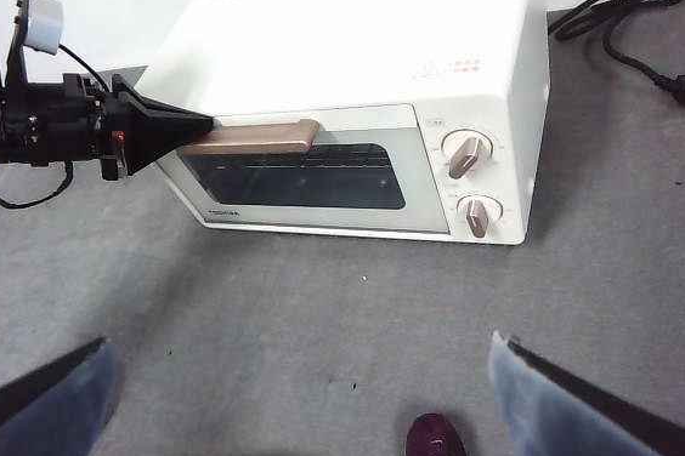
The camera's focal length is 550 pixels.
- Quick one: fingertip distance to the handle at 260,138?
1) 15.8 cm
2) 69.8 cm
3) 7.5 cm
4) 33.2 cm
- 4
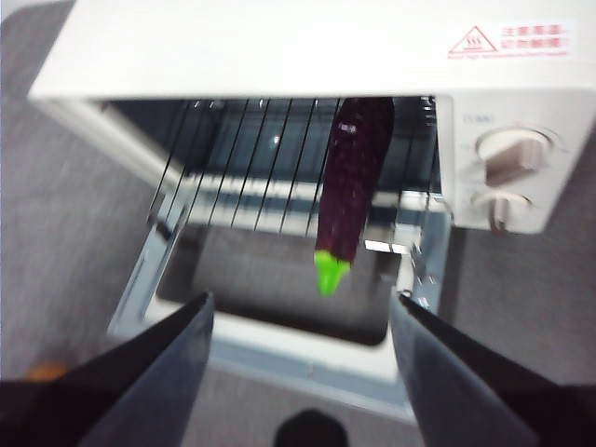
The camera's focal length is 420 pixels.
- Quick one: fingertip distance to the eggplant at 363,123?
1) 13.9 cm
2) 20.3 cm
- 2
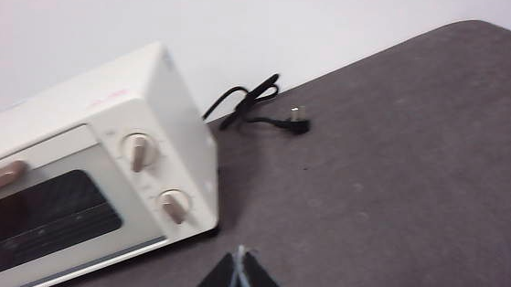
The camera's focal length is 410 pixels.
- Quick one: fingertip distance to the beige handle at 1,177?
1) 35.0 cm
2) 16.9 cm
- 1
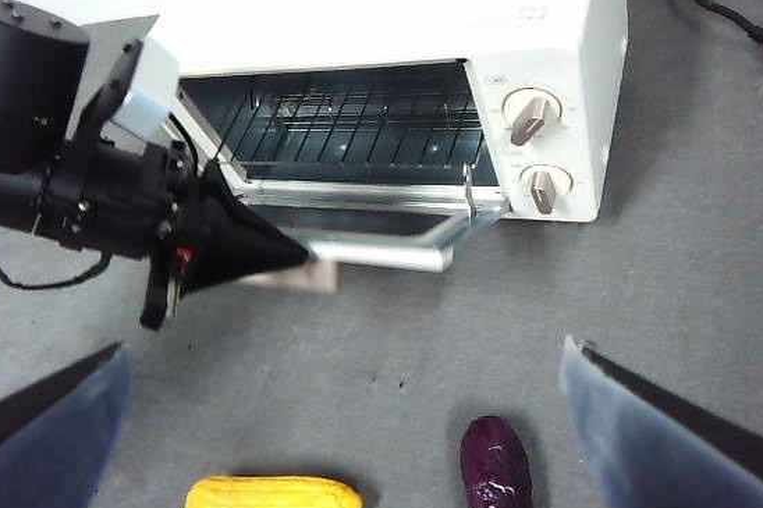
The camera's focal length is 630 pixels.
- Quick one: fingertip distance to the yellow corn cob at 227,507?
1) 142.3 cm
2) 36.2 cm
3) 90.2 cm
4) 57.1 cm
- 2
